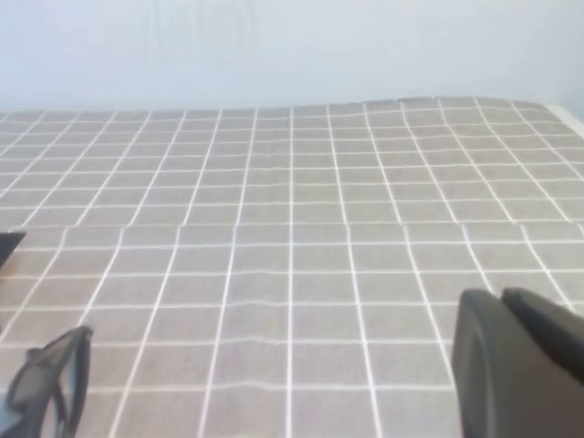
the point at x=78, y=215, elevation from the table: 0mm
